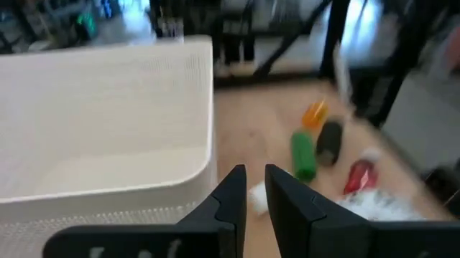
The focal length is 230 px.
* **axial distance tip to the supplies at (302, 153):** 264 millimetres
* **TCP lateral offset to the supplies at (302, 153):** Right: 110 millimetres
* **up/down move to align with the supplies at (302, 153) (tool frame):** Down: 116 millimetres
